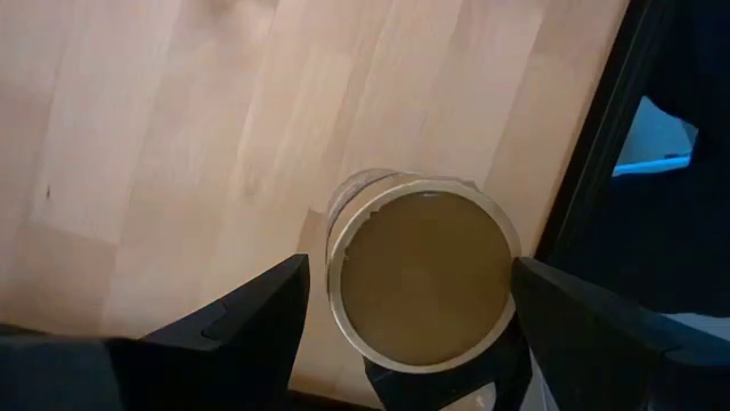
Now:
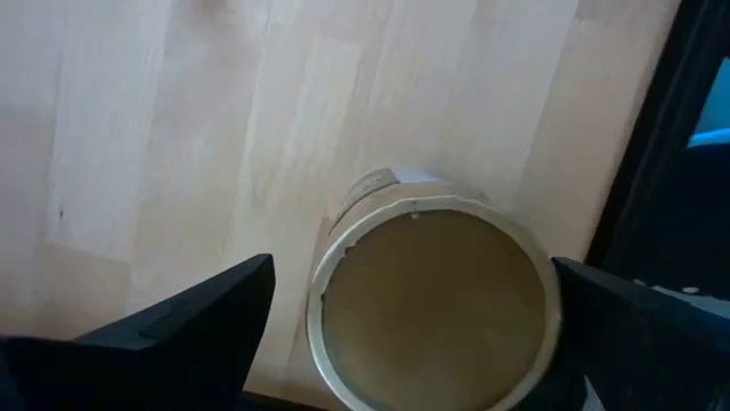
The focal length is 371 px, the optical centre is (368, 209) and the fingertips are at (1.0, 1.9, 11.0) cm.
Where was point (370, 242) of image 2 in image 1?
[388, 212]
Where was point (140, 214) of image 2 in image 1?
[131, 198]
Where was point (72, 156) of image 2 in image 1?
[66, 140]
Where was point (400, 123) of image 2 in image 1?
[385, 129]
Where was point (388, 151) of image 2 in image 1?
[373, 153]
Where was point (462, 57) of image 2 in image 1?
[440, 76]
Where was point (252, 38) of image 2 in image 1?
[254, 43]
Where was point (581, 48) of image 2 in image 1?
[536, 77]
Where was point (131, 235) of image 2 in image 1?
[120, 219]
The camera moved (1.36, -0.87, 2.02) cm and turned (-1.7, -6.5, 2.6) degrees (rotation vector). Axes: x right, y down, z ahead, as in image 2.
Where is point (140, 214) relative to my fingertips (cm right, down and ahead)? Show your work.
Match in image 1: (131, 198)
Lens distortion: small
Without the rotation = (131, 198) rotated by (1.7, 6.5, -2.6) degrees = (186, 197)
Parallax in x = 186 - 140 = 46 px
Pixels from centre = 186 - 368 = -182 px
Depth = (focal length * move right - pixels from centre * move ahead) / parallax = (371 * 1.36 - (-182) * 2.02) / 46 = (504.56 - (-367.64)) / 46 = 872.2 / 46 = 19.0 cm
Right of the camera = (x - centre x) * depth / focal length = (140 - 368) * 19.0 / 371 = -11.7 cm
Down from the camera = (y - centre y) * depth / focal length = (214 - 209) * 19.0 / 371 = 0.3 cm
From the fingertips = (right, down, depth) - fingertips = (-11.7, 0.3, 19.0) - (1.0, 1.9, 11.0) = (-12.7, -1.6, 8.0) cm
Between the fingers? no
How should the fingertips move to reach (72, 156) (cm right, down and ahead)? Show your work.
Match in image 1: (66, 140)
Lens distortion: small
Without the rotation = (66, 140) rotated by (1.7, 6.5, -2.6) degrees = (126, 146)
Parallax in x = 126 - 72 = 54 px
Pixels from centre = 126 - 368 = -242 px
Depth = (focal length * move right - pixels from centre * move ahead) / parallax = (371 * 1.36 - (-242) * 2.02) / 54 = (504.56 - (-488.84)) / 54 = 993.4 / 54 = 18.4 cm
Right of the camera ~ -14.9 cm
Down from the camera ~ -2.7 cm
From the fingertips = (right, down, depth) - fingertips = (-14.9, -2.7, 18.4) - (1.0, 1.9, 11.0) = (-15.9, -4.6, 7.4) cm
Between the fingers? no
